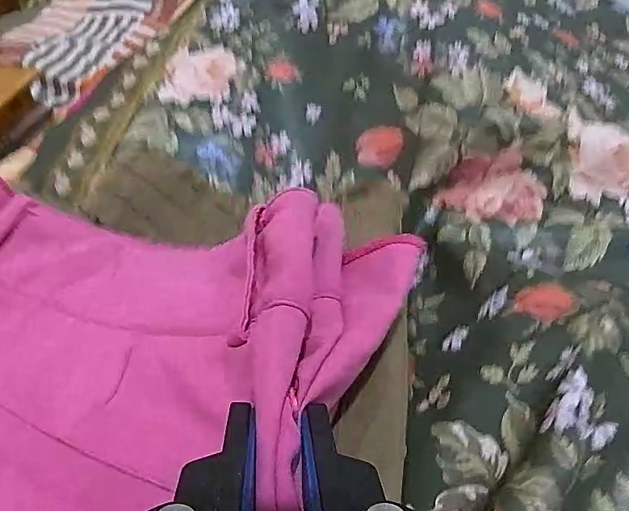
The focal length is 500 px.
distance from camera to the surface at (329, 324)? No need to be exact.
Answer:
Depth: 13 cm.
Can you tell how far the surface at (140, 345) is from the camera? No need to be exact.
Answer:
15 cm.
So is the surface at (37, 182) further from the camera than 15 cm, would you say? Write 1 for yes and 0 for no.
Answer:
1
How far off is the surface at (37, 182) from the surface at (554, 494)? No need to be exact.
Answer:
Roughly 30 cm.
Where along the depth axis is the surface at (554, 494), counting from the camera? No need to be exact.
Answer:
Depth: 10 cm.
